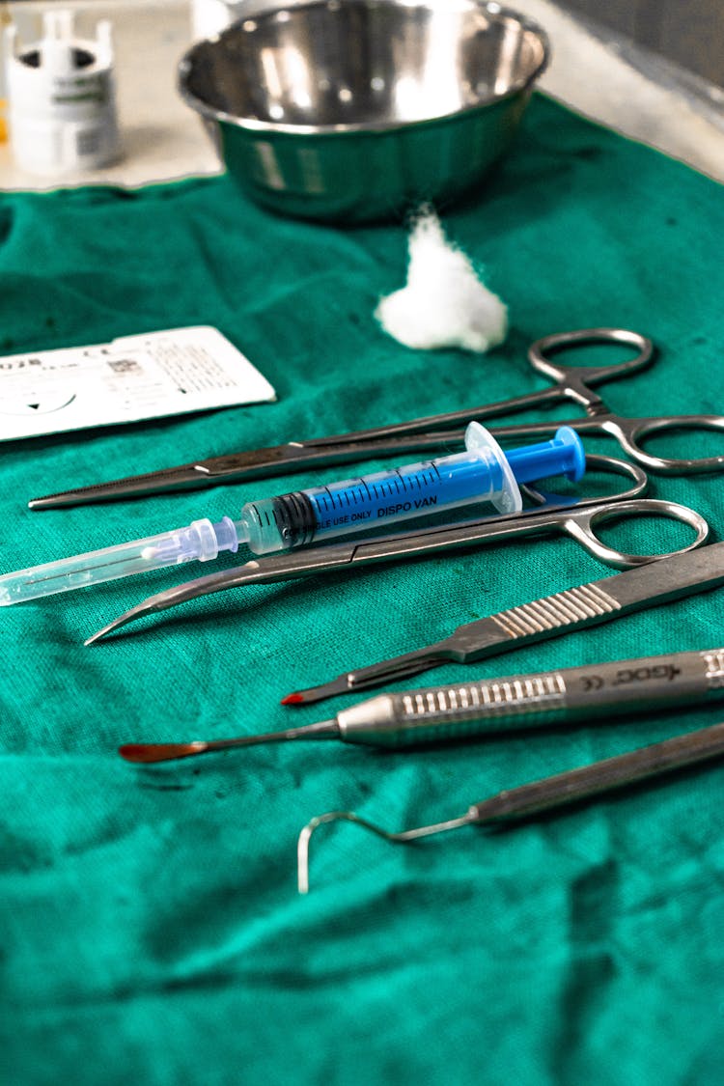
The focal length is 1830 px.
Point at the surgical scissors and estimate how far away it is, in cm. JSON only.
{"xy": [446, 538], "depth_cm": 33.9}
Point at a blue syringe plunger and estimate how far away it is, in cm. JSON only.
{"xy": [549, 458], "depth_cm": 35.7}
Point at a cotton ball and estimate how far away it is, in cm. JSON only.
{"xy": [442, 297], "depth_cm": 40.4}
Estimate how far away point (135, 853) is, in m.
0.282
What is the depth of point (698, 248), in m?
0.433
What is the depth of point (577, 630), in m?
0.322
